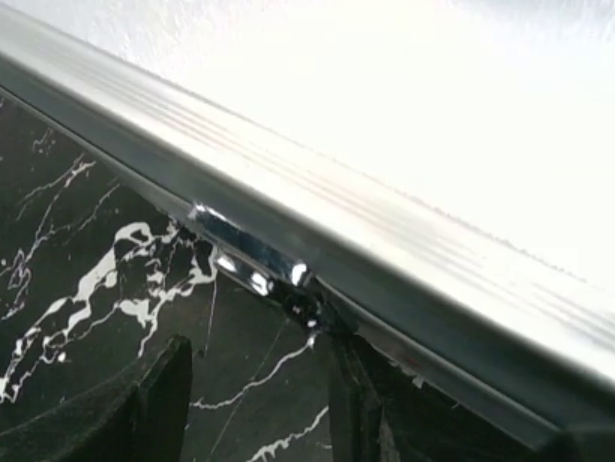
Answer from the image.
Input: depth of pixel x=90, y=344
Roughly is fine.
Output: 270 millimetres.
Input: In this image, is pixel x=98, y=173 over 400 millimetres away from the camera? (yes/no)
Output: No.
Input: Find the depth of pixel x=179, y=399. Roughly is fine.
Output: 139 millimetres.
